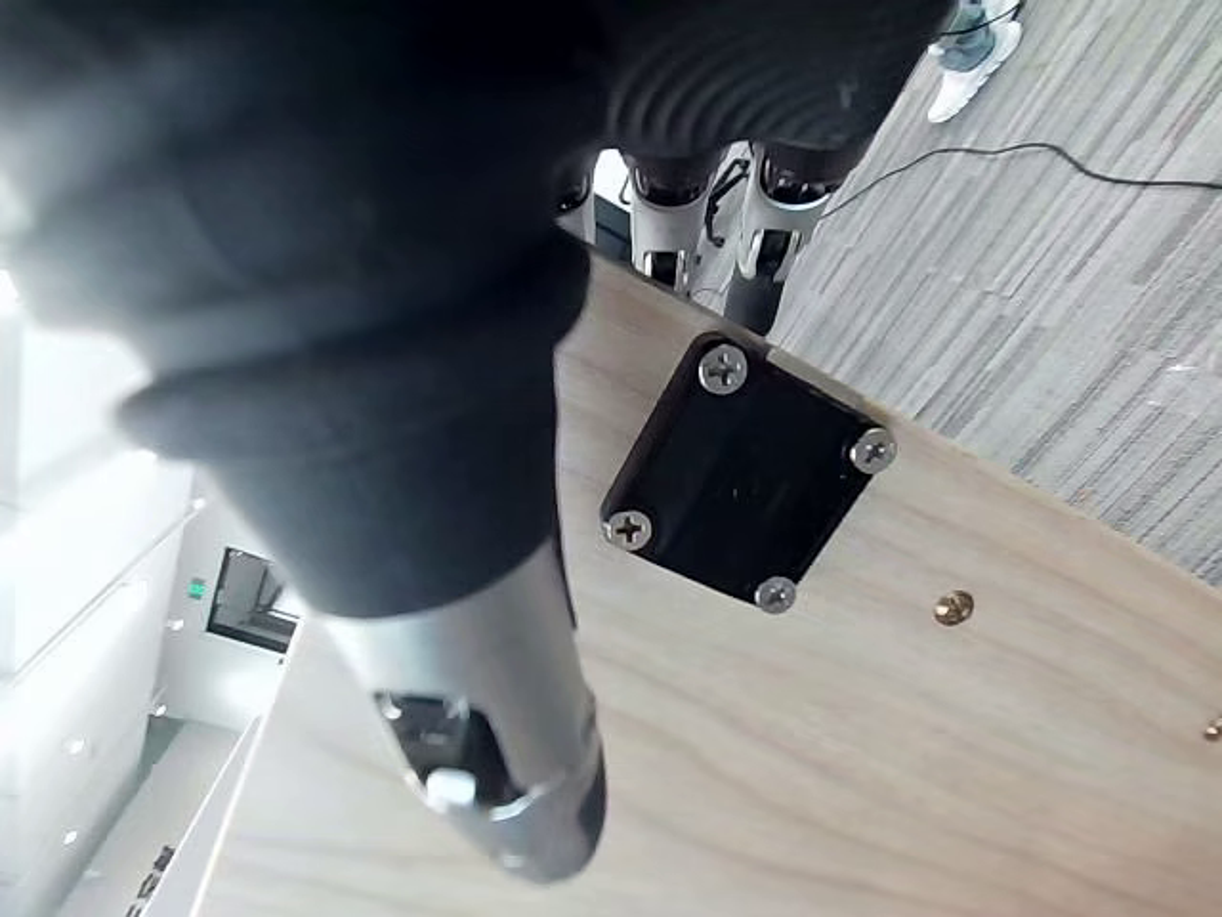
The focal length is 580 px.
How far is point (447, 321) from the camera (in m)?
0.045
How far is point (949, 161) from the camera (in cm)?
136.3
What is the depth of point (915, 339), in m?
1.234
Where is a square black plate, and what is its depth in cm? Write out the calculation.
Position in the image: (749, 472)
Edges: (691, 579), (809, 369)
Size in pixels = √((809 − 691)² + (579 − 369)²) = 241 px
Physical size ≈ 4.6 cm
Distance from the camera = focal length × physical size / size in pixels = 580 × 4.6 / 241 = 11.1 cm
